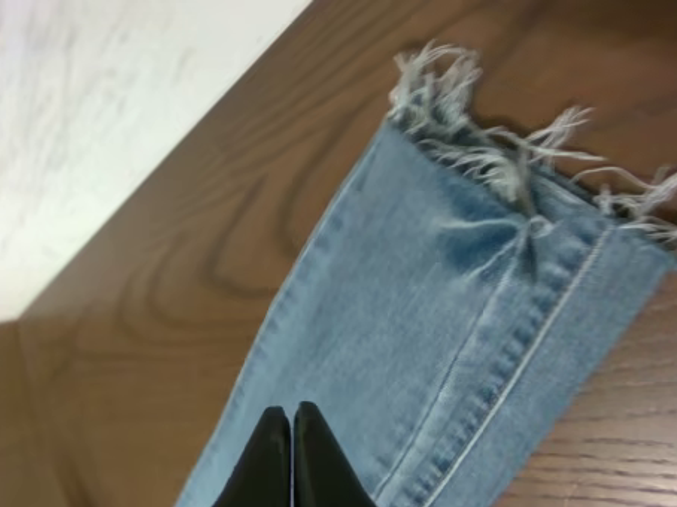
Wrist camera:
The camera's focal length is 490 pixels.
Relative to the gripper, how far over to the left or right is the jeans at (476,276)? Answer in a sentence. The lateral shift required before the jaws line up with the jeans at (476,276) is 0.078 m right.
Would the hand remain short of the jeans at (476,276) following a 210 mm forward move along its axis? Nope.
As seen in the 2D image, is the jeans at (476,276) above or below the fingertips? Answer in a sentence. The jeans at (476,276) appears above the fingertips in the 2D image.
